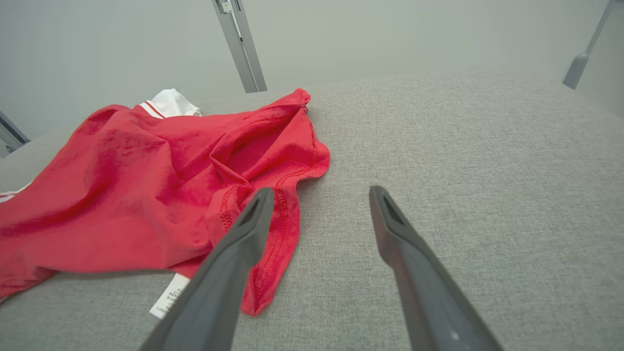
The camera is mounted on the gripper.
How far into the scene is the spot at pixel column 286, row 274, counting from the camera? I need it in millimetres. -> 175 millimetres
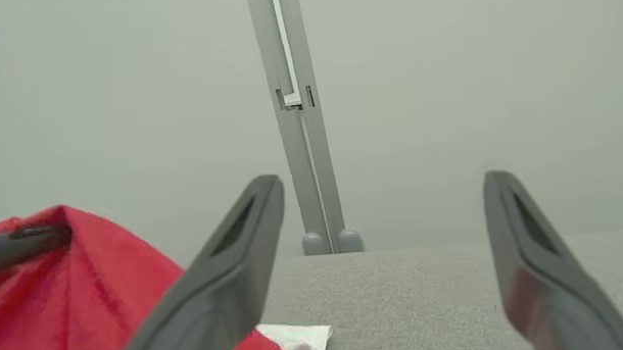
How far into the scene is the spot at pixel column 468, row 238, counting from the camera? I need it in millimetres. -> 855 millimetres
